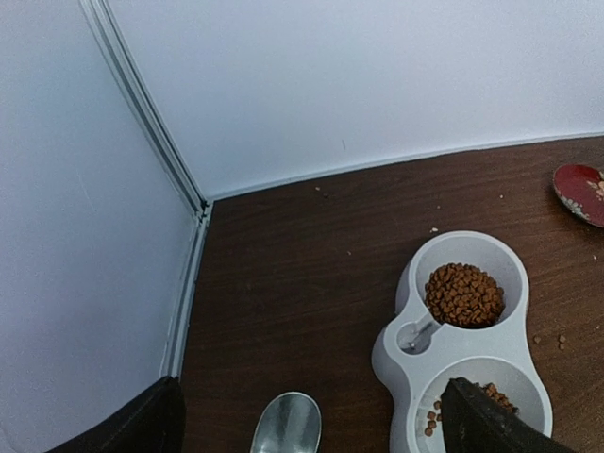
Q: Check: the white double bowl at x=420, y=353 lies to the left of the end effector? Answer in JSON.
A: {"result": false}
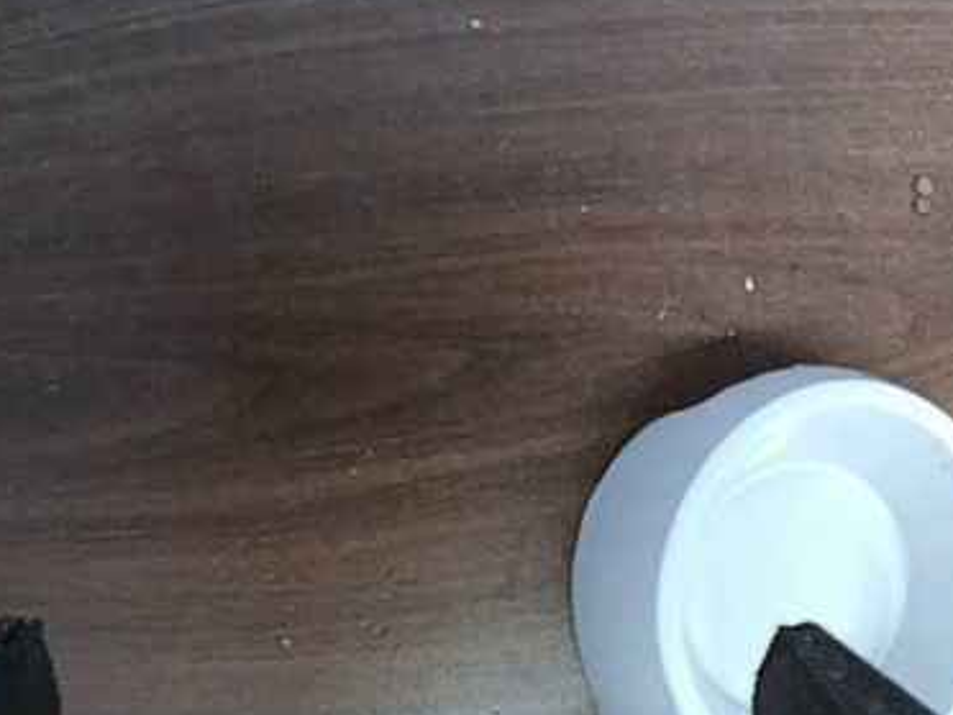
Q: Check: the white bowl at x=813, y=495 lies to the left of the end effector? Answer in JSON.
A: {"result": false}
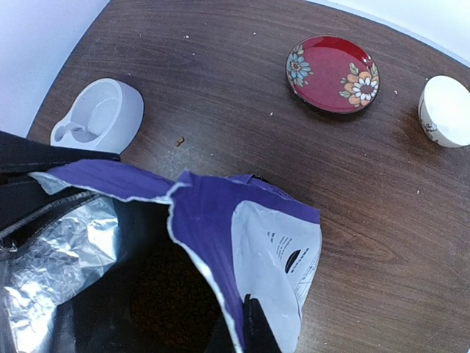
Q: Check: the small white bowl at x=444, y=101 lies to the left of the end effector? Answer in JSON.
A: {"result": false}
